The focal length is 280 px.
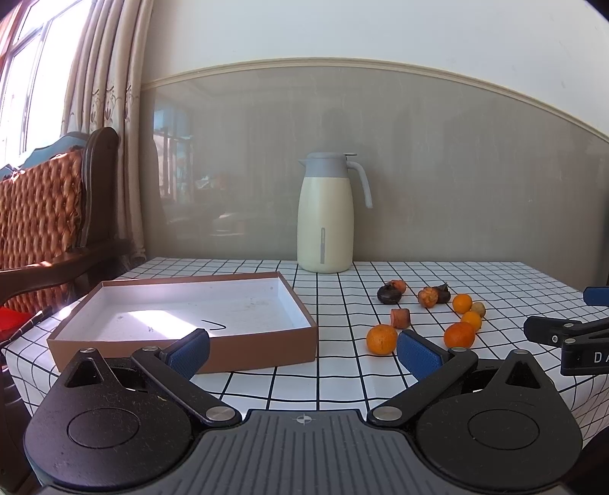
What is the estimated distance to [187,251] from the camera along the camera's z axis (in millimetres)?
801

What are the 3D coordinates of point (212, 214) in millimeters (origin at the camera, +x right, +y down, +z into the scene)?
(-259, -138, 771)

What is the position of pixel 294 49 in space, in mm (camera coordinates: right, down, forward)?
(-28, -613, 646)

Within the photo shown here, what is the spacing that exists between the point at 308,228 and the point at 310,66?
46.9cm

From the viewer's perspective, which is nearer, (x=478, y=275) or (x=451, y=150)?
(x=478, y=275)

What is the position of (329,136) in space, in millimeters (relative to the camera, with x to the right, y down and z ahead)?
(65, -336, 704)

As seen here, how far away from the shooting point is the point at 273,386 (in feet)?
0.906

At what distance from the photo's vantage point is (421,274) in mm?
644

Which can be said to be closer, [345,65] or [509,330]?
[509,330]

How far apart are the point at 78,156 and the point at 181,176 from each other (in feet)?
1.094

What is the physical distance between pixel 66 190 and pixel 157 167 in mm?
296

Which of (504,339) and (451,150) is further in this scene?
(451,150)

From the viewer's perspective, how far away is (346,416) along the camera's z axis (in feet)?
0.199

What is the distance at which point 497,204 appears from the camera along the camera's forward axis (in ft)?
2.347

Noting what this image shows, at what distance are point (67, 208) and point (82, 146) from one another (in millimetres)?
203

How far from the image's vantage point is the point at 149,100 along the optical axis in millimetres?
688

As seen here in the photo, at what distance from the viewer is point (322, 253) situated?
63.4 centimetres

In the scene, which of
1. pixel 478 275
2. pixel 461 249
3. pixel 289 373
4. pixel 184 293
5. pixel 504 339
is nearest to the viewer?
pixel 289 373

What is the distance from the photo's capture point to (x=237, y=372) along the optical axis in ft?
0.972

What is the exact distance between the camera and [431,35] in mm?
602

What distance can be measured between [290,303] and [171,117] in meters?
0.684

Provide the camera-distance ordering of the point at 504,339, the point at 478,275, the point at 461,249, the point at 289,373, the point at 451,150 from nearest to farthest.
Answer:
the point at 289,373 → the point at 504,339 → the point at 478,275 → the point at 451,150 → the point at 461,249

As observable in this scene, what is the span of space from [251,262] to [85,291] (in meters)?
0.460
